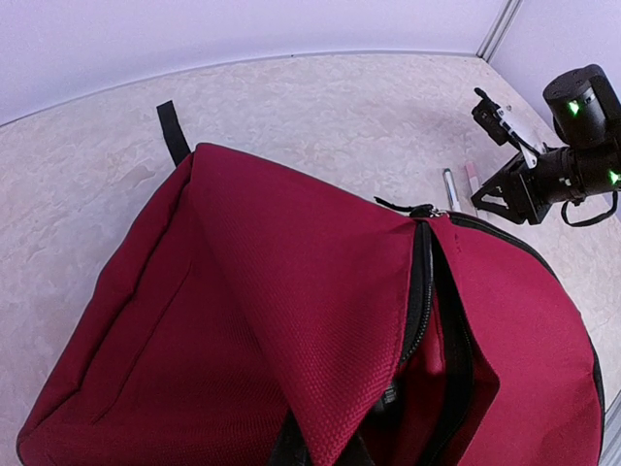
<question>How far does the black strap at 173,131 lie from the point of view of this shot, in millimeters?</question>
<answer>399 millimetres from the camera.</answer>
